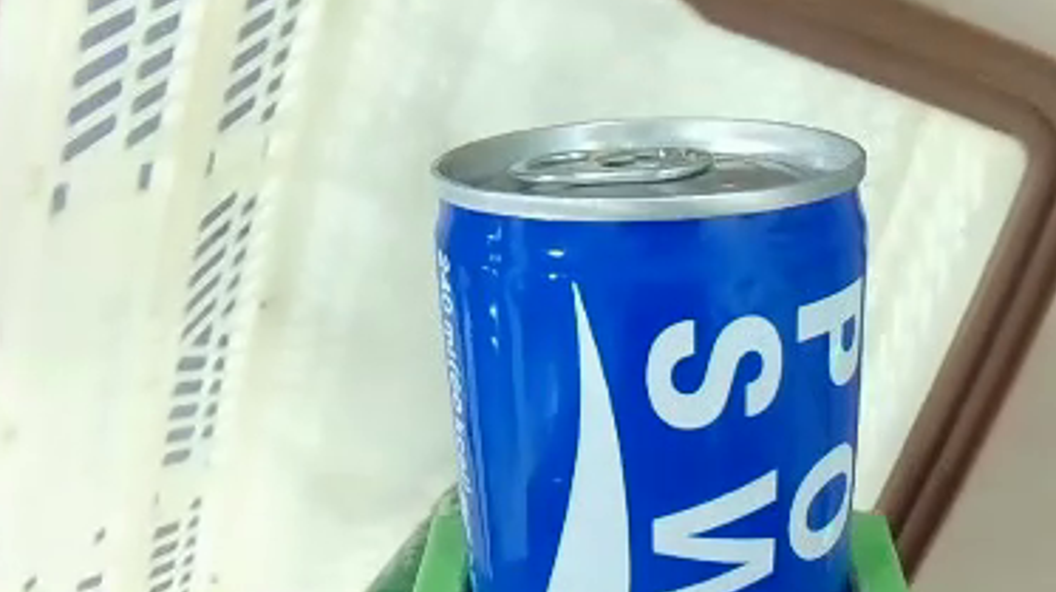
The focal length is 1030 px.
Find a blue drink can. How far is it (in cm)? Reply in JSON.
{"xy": [652, 279], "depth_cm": 10.0}
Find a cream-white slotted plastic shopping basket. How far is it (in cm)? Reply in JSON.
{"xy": [225, 24], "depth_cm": 32.5}
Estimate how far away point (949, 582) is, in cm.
39.8
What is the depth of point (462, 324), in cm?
11.2
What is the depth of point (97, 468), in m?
0.344
